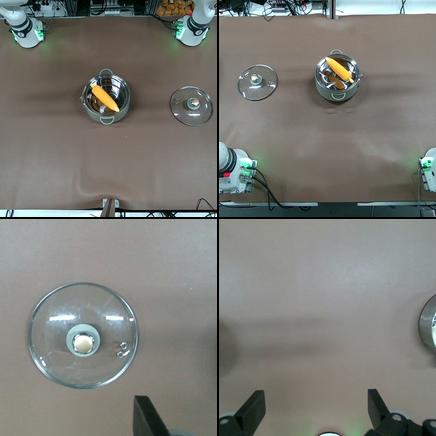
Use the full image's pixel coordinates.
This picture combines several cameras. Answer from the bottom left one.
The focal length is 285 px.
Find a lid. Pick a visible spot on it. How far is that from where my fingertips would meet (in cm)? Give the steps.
Where the fingertips would meet: at (50, 411), depth ≈ 16.4 cm
Lid: at (82, 336), depth ≈ 57.6 cm
Ahead = object depth - fingertip depth = 57.6 - 16.4 = 41.2 cm
Right of the fingertips ≈ 3.9 cm
Down from the fingertips ≈ 0.5 cm
Total distance = √(ahead² + right² + down²) = √(41.2² + 3.9² + 0.5²) = 41.4 cm
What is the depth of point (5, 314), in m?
0.631
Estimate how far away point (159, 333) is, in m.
0.622
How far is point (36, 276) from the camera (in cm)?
61.9
